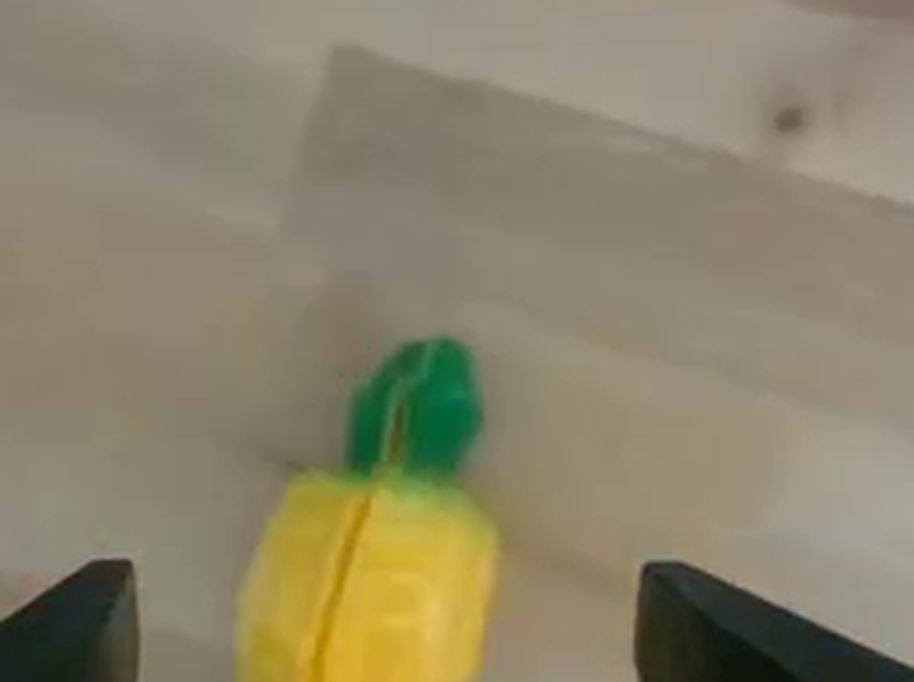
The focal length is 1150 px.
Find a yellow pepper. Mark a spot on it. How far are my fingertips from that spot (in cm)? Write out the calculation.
Where the fingertips would meet: pixel (418, 610), depth ≈ 10.9 cm
Yellow pepper: pixel (369, 596), depth ≈ 20.6 cm
Forward = object depth − fingertip depth = 20.6 − 10.9 = 9.7 cm
Right of the fingertips ≈ 0.1 cm
Down from the fingertips ≈ 1.4 cm
Distance = √(forward² + right² + down²) = √(9.7² + 0.1² + 1.4²) = 9.8 cm
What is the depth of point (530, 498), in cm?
24.2
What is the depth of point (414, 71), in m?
0.240
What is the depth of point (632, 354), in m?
0.236
